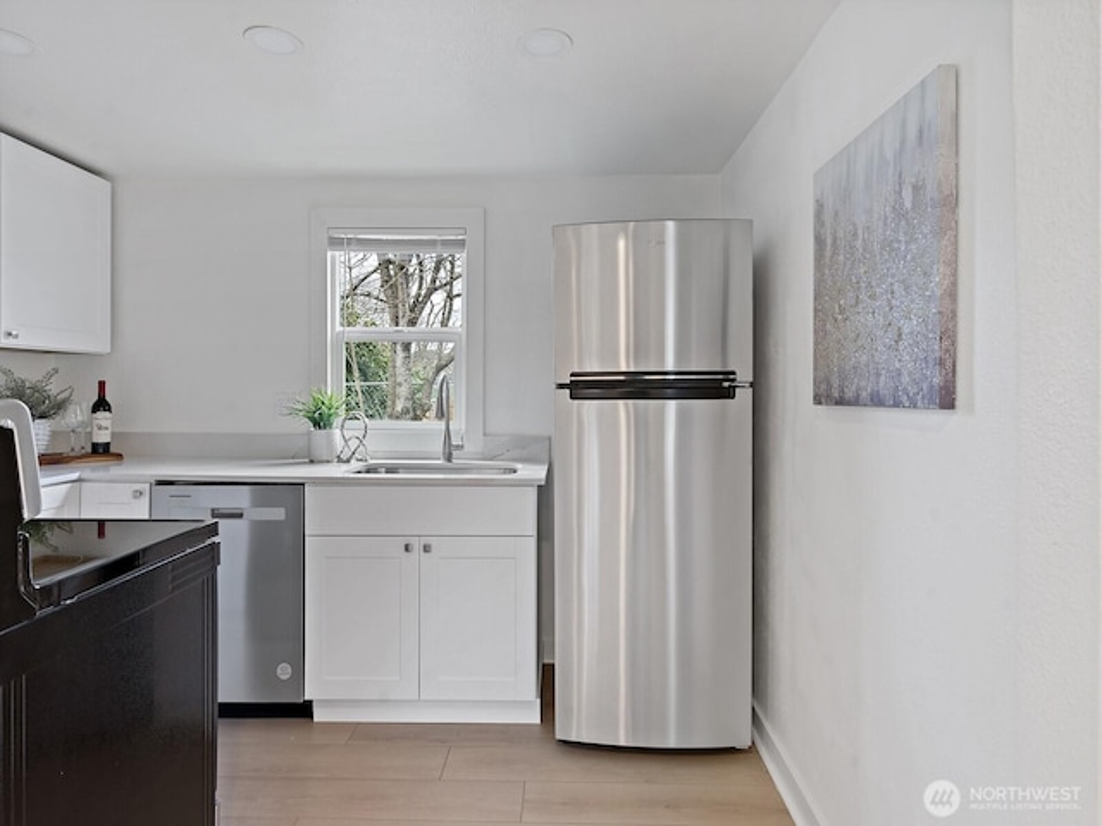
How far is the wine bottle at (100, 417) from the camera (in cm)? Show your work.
Edge pixels: (101, 379), (101, 454)
True size ≈ 33.3 cm
Size in pixels = 454 - 379 = 75 px
Focal length ≈ 800 px
Distance from the camera = focal length * true size / size in pixels = 800 * 33.3 / 75 = 355.2 cm
